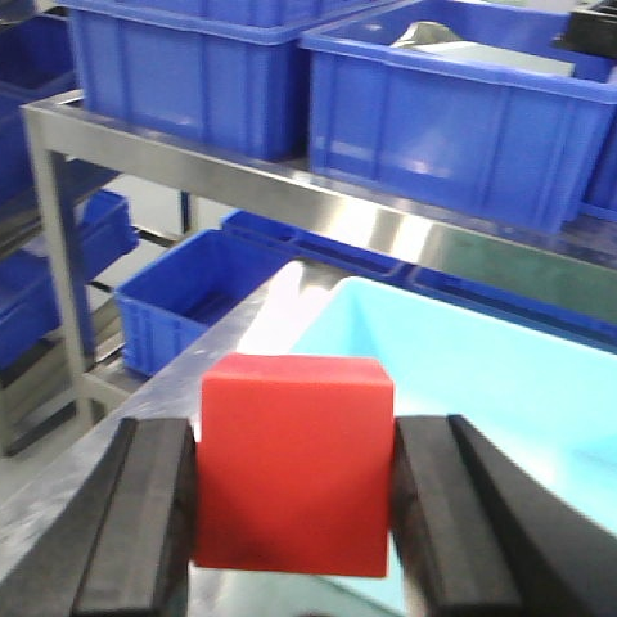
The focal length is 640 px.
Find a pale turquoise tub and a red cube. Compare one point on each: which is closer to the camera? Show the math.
Pale turquoise tub: pixel (546, 411), depth ≈ 52.4 cm
Red cube: pixel (296, 469), depth ≈ 11.3 cm
Comparison: 11.3 < 52.4
Answer: red cube
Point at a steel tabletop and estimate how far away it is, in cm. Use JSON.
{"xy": [26, 510], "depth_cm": 44.4}
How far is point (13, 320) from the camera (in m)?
1.477
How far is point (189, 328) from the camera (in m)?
1.106
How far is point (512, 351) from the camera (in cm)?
51.8
